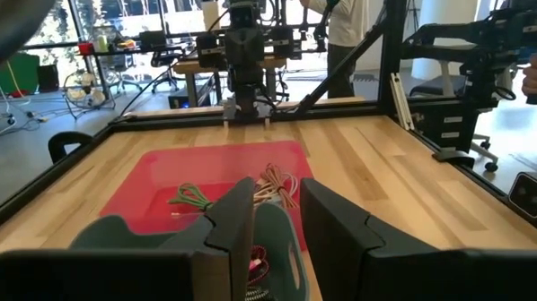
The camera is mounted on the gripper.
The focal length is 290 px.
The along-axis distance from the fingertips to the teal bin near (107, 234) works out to 6.2 in.
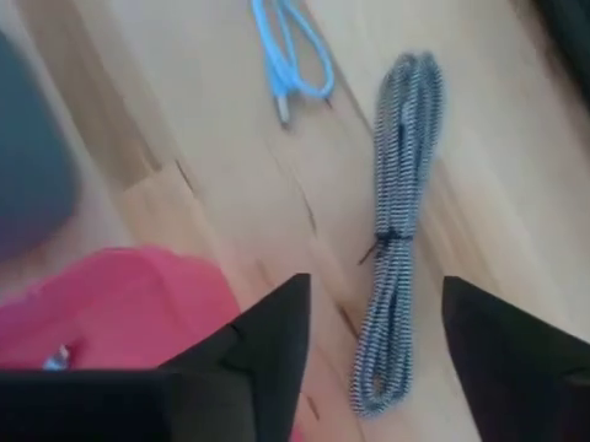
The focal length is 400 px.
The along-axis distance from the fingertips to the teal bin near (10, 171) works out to 2.1 in.
